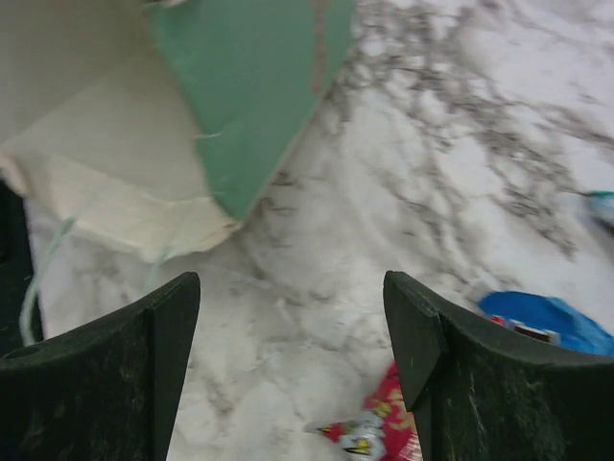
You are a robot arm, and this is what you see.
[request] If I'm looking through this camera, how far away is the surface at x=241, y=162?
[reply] 19.5 centimetres
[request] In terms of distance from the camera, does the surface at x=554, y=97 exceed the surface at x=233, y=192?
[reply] yes
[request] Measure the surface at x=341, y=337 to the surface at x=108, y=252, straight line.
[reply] 20.1 centimetres
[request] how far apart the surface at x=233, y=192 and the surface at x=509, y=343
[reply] 14.9 centimetres
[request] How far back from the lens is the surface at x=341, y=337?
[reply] 26.1 centimetres
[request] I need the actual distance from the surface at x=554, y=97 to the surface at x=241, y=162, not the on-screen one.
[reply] 28.7 centimetres
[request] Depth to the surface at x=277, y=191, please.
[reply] 31.4 centimetres
